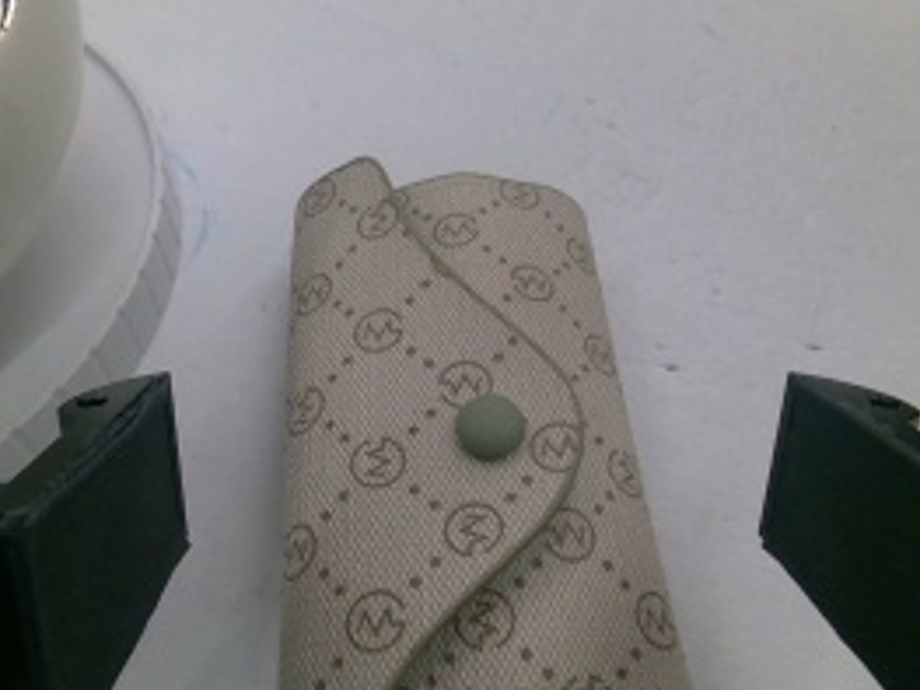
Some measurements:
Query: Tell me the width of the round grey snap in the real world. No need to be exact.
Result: about 0.01 m
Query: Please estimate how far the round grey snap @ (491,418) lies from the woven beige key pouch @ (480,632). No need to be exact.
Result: about 0.03 m
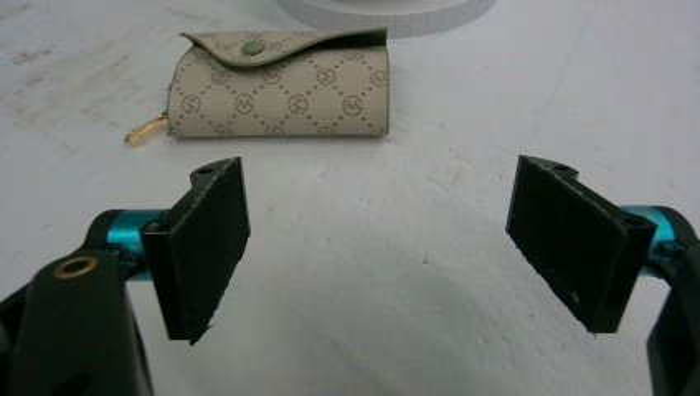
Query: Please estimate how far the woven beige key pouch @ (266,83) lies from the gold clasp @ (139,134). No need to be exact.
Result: about 0.07 m
